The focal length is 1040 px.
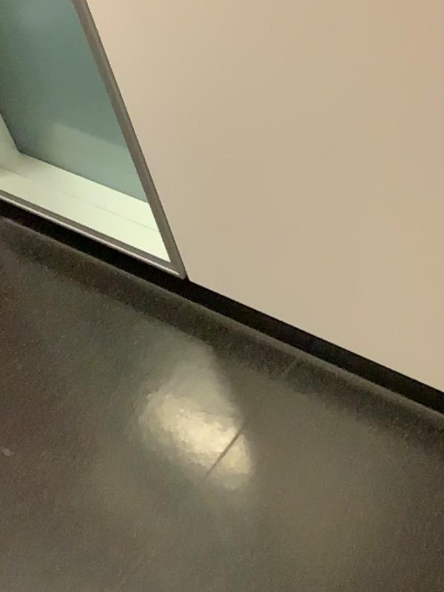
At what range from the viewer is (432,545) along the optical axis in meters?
1.29

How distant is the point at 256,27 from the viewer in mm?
1045

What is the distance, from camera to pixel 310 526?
1.35 m

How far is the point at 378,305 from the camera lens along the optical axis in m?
1.28

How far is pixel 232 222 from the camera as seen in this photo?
1.36 m

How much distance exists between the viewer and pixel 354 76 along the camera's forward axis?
101cm

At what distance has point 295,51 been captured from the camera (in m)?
1.03

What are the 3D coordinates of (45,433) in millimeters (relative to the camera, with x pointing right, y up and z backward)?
(-254, -198, -1547)

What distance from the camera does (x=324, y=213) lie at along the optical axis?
3.97 feet

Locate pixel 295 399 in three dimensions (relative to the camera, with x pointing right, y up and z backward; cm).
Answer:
(10, -15, -148)

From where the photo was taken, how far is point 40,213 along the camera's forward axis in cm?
179

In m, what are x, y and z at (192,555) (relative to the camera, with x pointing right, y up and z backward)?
(-0.04, -0.33, -1.36)

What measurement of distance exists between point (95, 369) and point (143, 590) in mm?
378
